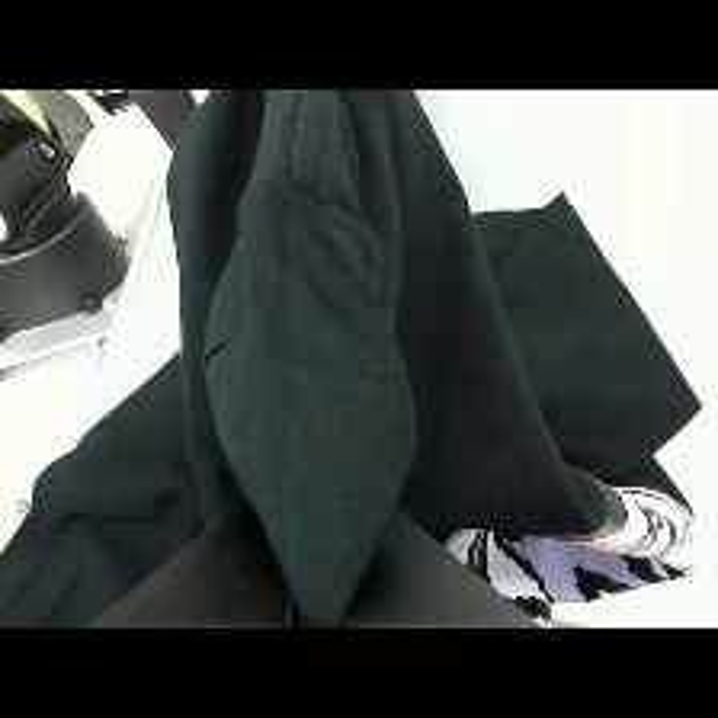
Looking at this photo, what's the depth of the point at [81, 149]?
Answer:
1.050 m
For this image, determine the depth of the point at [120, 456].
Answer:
0.477 m
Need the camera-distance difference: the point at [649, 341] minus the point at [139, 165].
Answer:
-0.511 m
